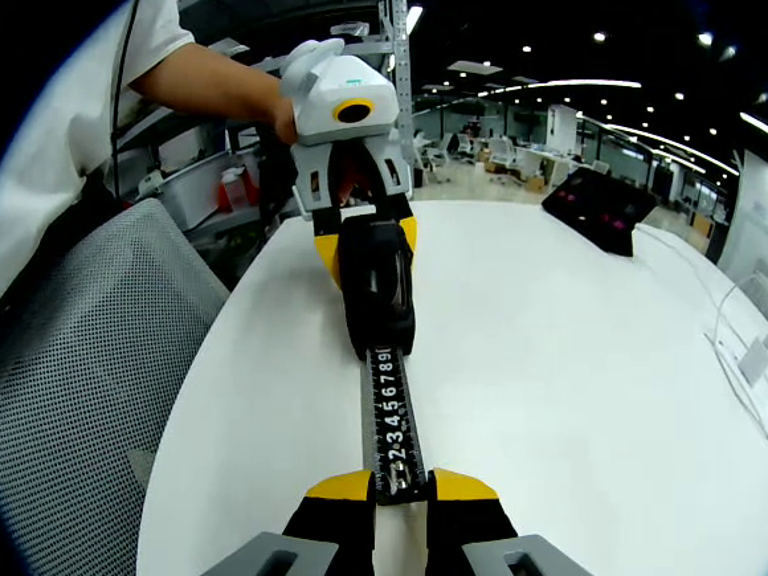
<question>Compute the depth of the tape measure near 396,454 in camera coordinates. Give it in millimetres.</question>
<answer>121</answer>
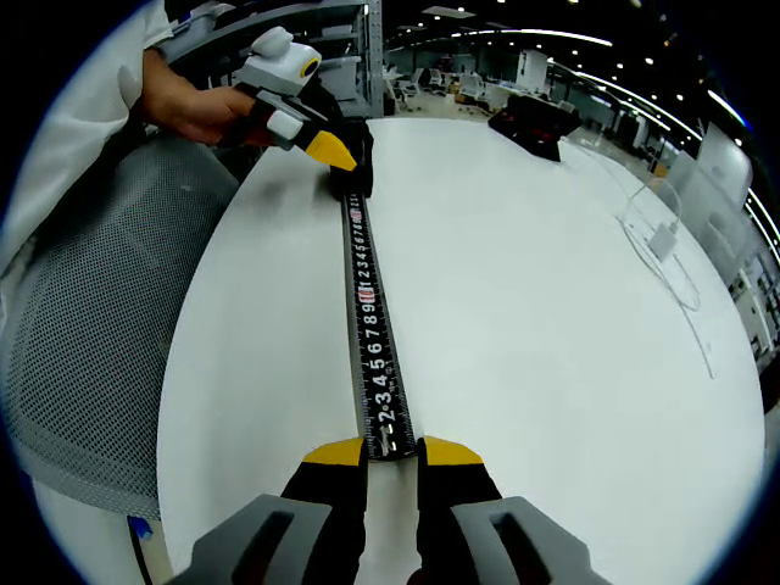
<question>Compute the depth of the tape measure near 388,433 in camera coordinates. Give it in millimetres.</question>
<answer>111</answer>
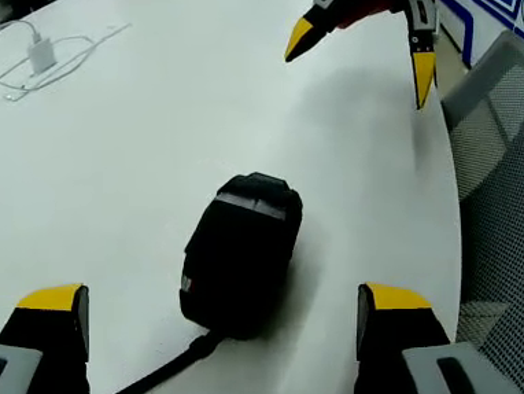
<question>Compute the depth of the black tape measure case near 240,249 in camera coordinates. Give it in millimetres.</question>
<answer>115</answer>
